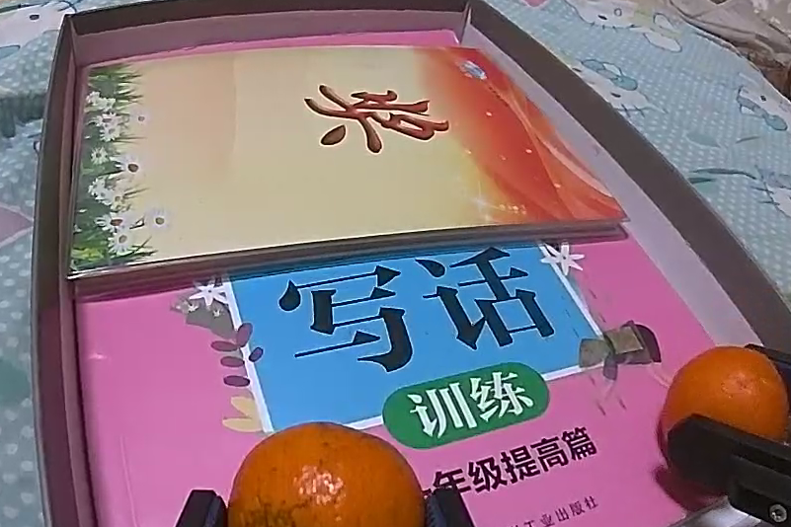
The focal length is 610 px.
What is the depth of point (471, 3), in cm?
30.1
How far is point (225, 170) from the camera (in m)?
0.206
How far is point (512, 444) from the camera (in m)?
0.161
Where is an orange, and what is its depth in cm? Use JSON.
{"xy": [325, 503], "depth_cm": 10.5}
